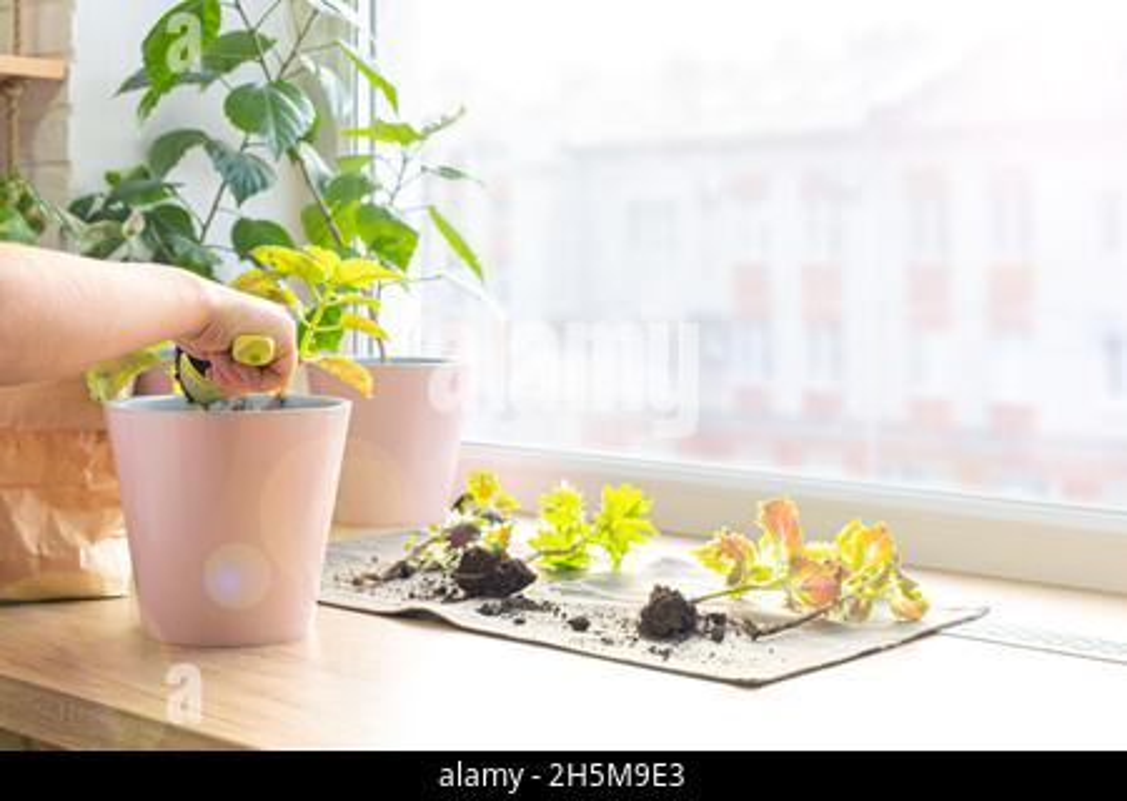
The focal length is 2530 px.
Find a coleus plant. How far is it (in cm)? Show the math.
Location: (815, 566)
Endpoints: (697, 549), (917, 586)
Apparent span = √((917 − 697)² + (586 − 549)²) = 223 px
Actual span ≈ 14.9 cm
Distance from the camera = focal length × actual span / apparent span = 2530 × 14.9 / 223 = 169.0 cm
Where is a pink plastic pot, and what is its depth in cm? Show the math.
Location: (229, 514)
Endpoints: (226, 644), (229, 414)
Apparent span = √((229 − 226)² + (644 − 414)²) = 230 px
Actual span ≈ 14.9 cm
Distance from the camera = focal length × actual span / apparent span = 2530 × 14.9 / 230 = 163.9 cm
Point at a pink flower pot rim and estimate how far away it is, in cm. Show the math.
Location: (226, 411)
Endpoints: (106, 406), (349, 406)
Apparent span = 349 − 106 = 243 px
Actual span ≈ 16.1 cm
Distance from the camera = focal length × actual span / apparent span = 2530 × 16.1 / 243 = 167.6 cm
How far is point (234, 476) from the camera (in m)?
1.62
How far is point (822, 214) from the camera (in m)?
2.12
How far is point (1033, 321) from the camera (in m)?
2.03
